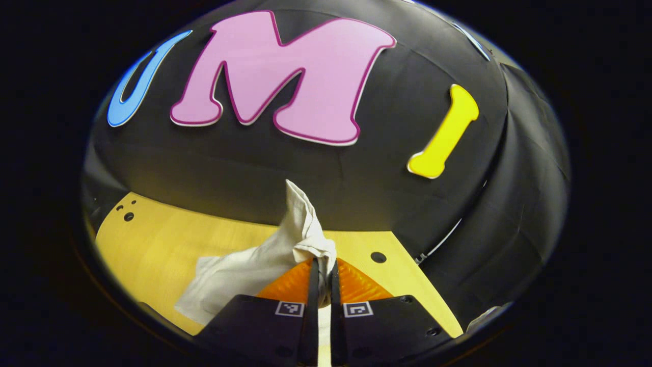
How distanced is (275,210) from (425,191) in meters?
0.419

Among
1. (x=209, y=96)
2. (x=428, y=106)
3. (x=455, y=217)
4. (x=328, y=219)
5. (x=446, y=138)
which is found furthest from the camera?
(x=455, y=217)

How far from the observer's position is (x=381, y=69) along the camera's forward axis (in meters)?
0.194

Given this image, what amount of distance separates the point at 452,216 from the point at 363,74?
666 mm

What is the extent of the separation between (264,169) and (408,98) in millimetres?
318

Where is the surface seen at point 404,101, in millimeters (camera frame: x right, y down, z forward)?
(146, -181, 238)

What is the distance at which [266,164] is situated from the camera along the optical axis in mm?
287

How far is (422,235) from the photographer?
0.567m

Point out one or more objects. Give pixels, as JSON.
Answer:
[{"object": "trousers", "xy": [254, 272]}]

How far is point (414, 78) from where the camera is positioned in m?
0.205

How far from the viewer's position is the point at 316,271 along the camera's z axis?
0.104m

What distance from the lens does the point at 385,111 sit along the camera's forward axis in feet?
0.818

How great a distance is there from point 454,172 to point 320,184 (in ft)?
1.313

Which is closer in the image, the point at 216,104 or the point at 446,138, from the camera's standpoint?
the point at 216,104

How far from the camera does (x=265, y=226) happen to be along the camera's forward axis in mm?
462

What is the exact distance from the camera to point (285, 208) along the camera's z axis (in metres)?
0.383

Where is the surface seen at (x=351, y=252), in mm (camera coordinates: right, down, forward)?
(78, 222, 451)

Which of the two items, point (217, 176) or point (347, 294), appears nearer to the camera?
point (347, 294)
